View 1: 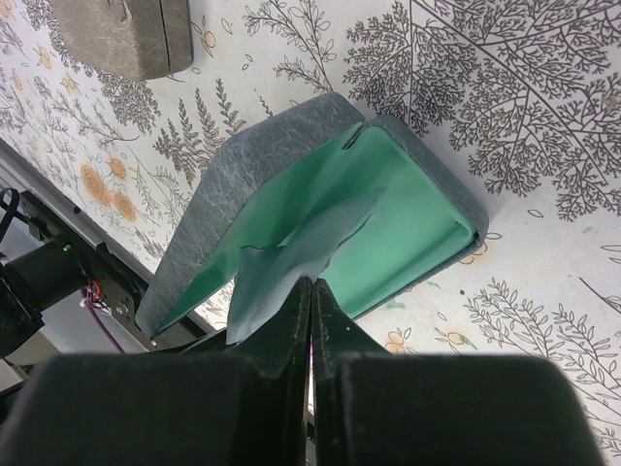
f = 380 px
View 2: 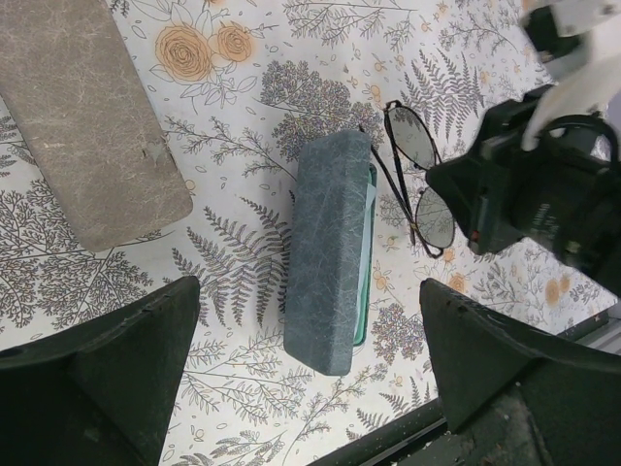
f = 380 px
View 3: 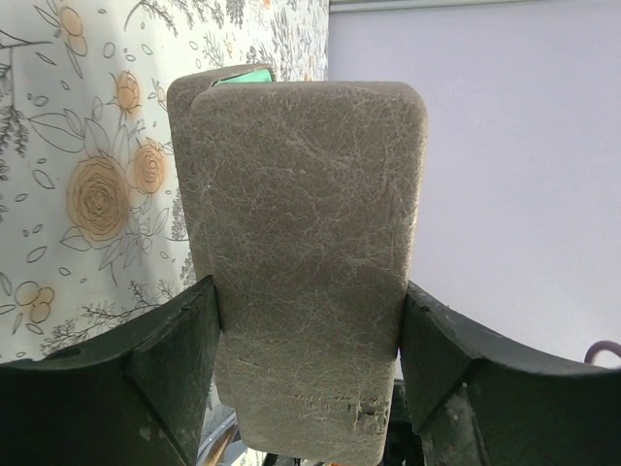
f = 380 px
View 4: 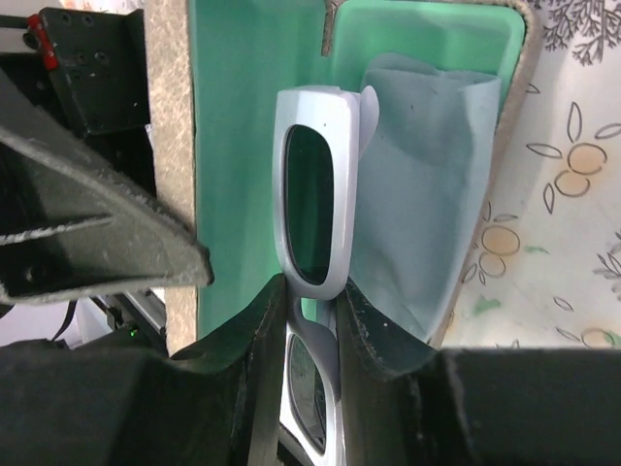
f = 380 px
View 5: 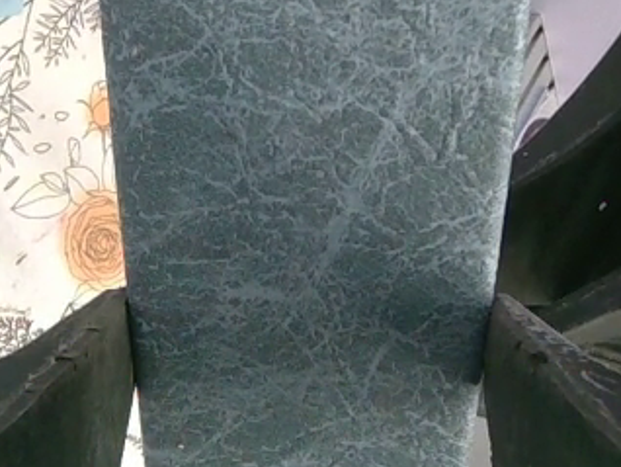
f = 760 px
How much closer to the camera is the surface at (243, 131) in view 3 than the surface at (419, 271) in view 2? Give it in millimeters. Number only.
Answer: 293
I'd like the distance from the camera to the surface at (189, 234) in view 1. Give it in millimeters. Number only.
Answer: 130
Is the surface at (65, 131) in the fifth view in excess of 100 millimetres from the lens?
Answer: yes
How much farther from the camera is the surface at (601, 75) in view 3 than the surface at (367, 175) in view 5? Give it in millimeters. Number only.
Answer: 633
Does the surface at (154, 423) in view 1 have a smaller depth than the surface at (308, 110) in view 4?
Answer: yes
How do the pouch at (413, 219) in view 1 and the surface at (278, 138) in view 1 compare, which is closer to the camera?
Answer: surface at (278, 138) in view 1
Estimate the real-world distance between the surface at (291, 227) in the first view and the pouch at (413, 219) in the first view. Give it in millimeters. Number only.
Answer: 65
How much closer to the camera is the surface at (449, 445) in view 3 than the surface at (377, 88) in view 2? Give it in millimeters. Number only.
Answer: 278
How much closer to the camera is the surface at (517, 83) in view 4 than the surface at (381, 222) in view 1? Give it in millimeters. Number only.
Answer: 71
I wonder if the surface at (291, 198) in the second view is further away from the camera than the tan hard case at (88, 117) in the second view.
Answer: yes
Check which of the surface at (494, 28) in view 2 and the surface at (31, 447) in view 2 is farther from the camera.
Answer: surface at (494, 28) in view 2
